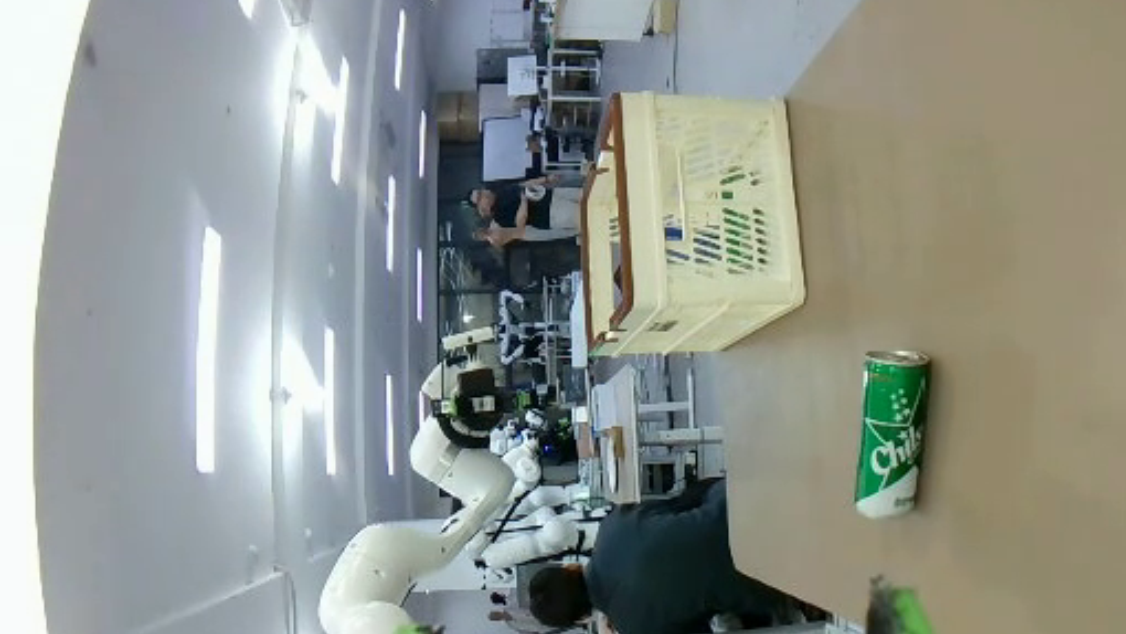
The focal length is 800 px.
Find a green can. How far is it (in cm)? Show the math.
Pixel: (895, 376)
Opposite edges: (862, 432), (921, 437)
Size in pixels = √((921 - 862)² + (437 - 432)²) = 59 px
Physical size ≈ 4.9 cm
Distance from the camera = focal length · physical size / size in pixels = 800 · 4.9 / 59 = 66.4 cm
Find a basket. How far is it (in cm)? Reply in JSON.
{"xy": [694, 266], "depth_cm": 84.8}
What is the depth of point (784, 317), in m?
0.954
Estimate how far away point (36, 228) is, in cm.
172.8
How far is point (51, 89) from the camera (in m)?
1.731
